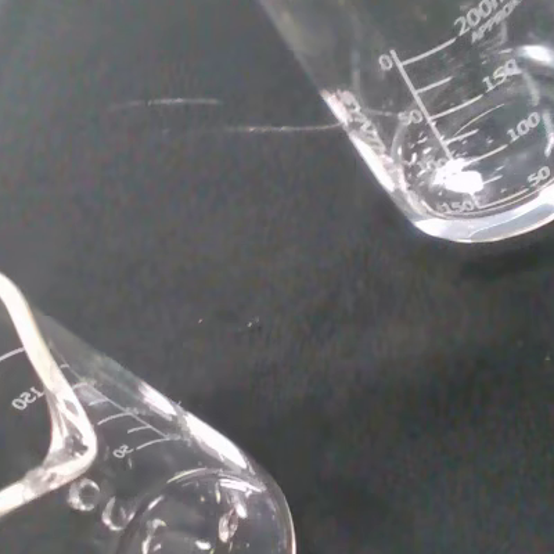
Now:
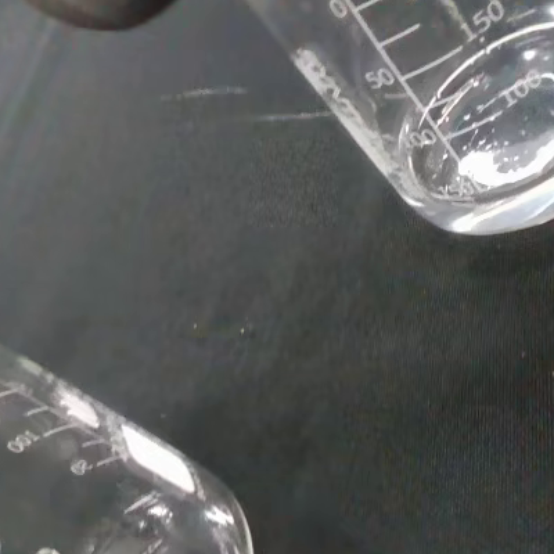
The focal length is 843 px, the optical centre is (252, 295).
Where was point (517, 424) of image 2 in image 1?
[520, 402]
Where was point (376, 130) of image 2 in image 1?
[396, 157]
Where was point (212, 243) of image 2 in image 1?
[206, 244]
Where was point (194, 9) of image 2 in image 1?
[153, 16]
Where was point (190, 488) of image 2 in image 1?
[243, 464]
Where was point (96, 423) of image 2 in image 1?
[177, 411]
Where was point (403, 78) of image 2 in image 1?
[430, 118]
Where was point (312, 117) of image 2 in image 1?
[293, 130]
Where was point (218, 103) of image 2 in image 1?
[192, 111]
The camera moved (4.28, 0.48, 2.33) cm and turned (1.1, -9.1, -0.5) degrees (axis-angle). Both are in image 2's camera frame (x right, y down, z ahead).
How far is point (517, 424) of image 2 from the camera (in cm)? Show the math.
Same point in image 1: (520, 402)
Lens distortion: small
Without the rotation = (520, 402) rotated by (-1.1, 9.1, 0.5) degrees = (677, 429)
Disparity in x = 677 - 517 = 160 px
Pixels from centre = 677 - 252 = 425 px
Depth = (focal length · move right - pixels from centre · move ahead) / disparity = (843 · 4.28 - 425 · 2.33) / 160 = (3608.04 - 990.25) / 160 = 2617.79 / 160 = 16.4 cm
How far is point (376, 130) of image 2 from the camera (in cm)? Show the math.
Same point in image 1: (396, 157)
Lens distortion: small
Without the rotation = (396, 157) rotated by (-1.1, 9.1, 0.5) degrees = (539, 170)
Disparity in x = 539 - 376 = 163 px
Pixels from centre = 539 - 252 = 287 px
Depth = (focal length · move right - pixels from centre · move ahead) / disparity = (843 · 4.28 - 287 · 2.33) / 163 = (3608.04 - 668.71) / 163 = 2939.33 / 163 = 18.0 cm
